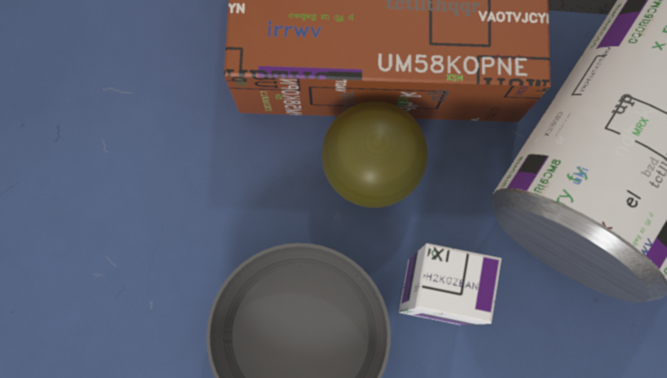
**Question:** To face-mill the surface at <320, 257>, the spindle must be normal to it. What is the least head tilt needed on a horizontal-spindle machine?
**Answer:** 18°

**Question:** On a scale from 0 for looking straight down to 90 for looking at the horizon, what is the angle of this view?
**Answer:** 11°

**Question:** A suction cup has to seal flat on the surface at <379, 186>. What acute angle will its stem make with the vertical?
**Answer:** 50°

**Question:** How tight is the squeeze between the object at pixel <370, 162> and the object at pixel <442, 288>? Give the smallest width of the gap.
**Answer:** 20 millimetres

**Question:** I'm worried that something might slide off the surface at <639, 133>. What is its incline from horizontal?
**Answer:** 12°

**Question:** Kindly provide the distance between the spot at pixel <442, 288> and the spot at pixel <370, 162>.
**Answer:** 53 millimetres

